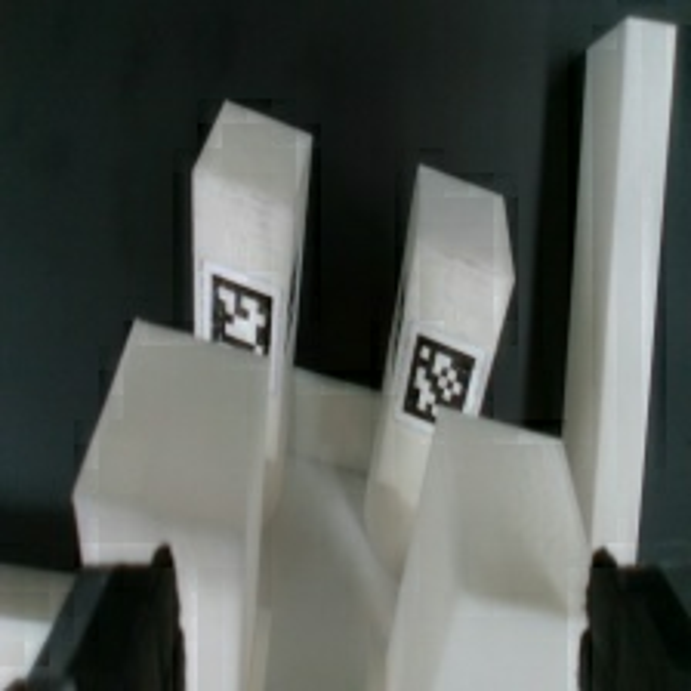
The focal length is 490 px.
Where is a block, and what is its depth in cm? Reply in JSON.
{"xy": [458, 276], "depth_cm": 14.9}
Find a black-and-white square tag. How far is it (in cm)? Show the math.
Pixel: (439, 374)
Endpoints: (409, 375), (466, 389)
Size in pixels = √((466 − 409)² + (389 − 375)²) = 59 px
Actual size ≈ 1.9 cm
Depth = focal length × actual size / size in pixels = 490 × 1.9 / 59 = 15.8 cm
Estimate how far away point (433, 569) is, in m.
0.11
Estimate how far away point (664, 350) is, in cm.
22.6
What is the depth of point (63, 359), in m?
0.21
